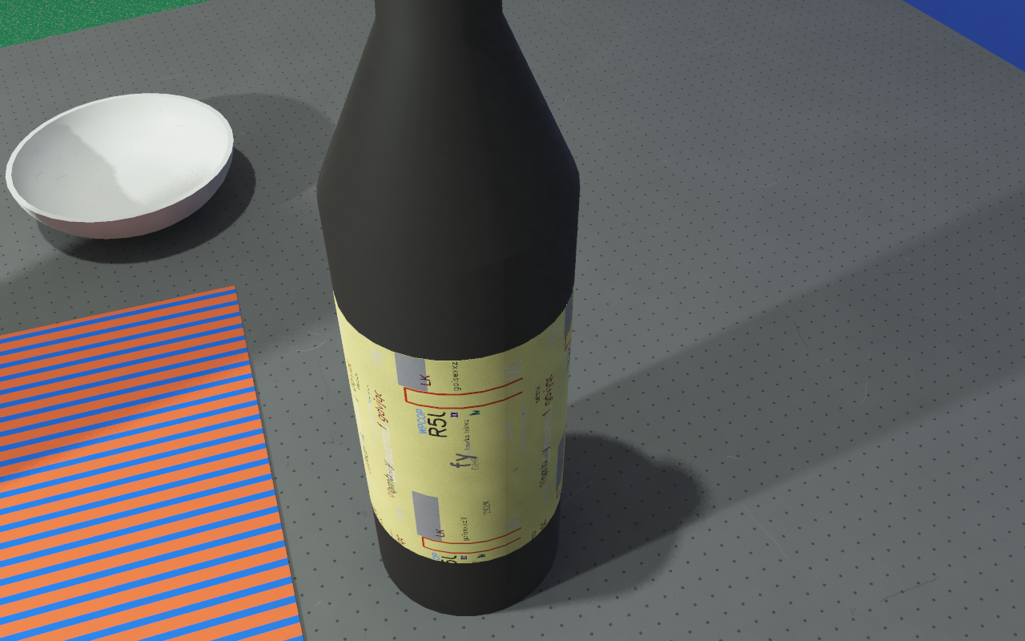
> How far is the spot at [93, 574] from me, looking through this camera?
(a) 7.7 in (b) 15.7 in
b
> How far is the bowl at [122, 165] from me, looking through this camera?
(a) 47.4 in (b) 23.3 in
b
> How far is the spot at [404, 227] from me, looking through this camera?
(a) 5.6 in (b) 3.1 in (c) 9.9 in
c
